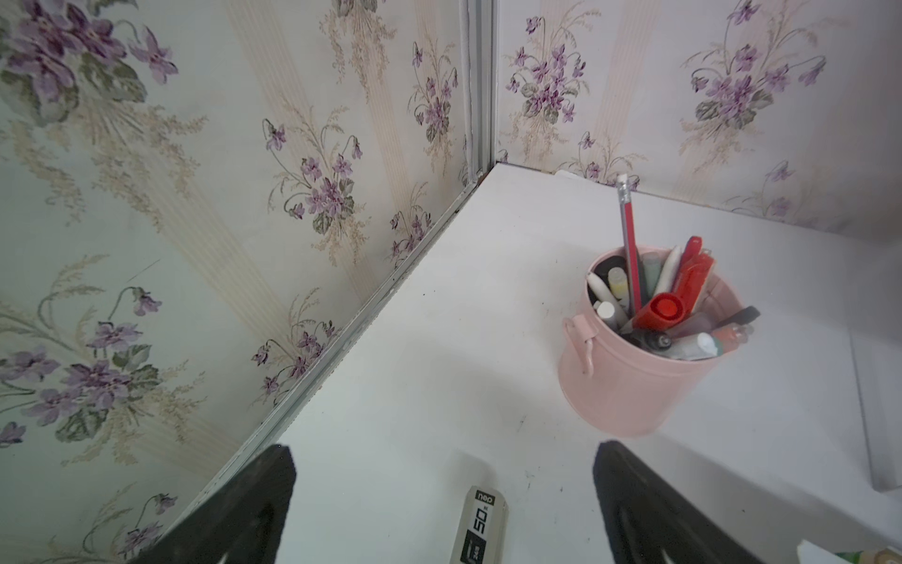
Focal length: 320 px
Input: What's the along-axis gap between the gripper tips and the pink pen cup near (625,386)? Tell me briefly.
Output: Roughly 94 mm ahead of the tips.
Input: Determine if the pink pen cup near (625,386) is positioned left of the end effector. Yes or no?
Output: No
